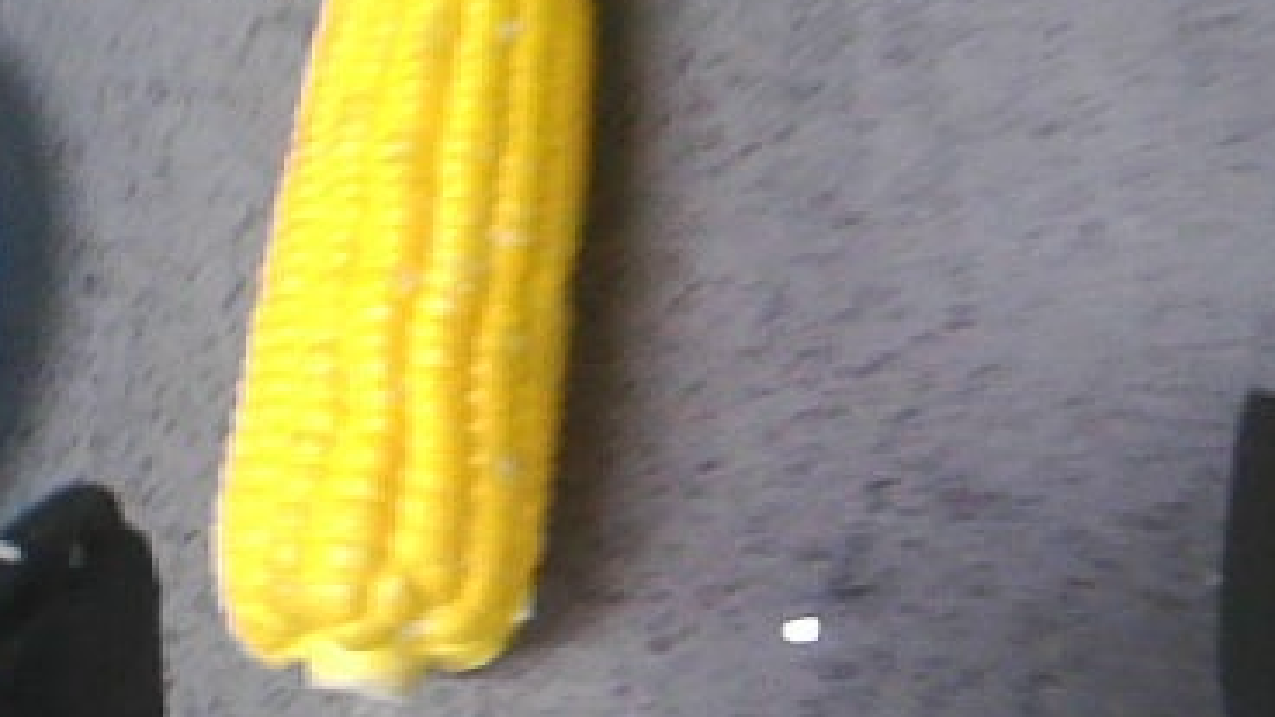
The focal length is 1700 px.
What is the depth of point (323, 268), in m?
0.252
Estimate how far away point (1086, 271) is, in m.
0.279
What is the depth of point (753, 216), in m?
0.295
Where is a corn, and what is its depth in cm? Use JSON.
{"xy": [382, 500], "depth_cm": 23.7}
